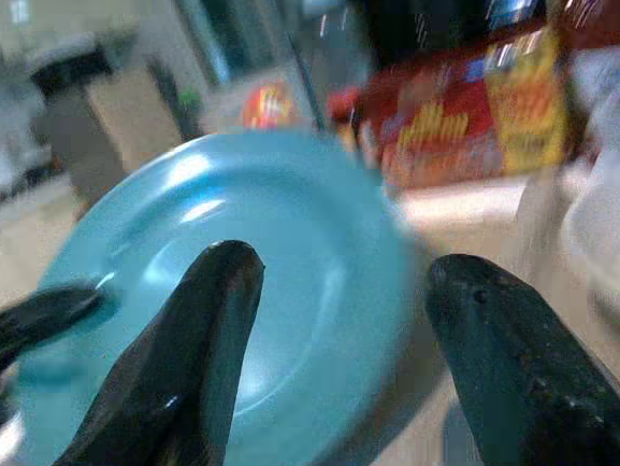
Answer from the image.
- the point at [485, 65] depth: 36.2 cm
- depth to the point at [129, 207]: 27.0 cm
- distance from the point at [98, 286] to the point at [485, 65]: 33.9 cm
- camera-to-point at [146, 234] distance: 27.1 cm
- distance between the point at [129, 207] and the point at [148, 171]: 2.5 cm
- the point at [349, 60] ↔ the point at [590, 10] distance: 28.1 cm
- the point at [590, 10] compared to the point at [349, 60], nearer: the point at [590, 10]
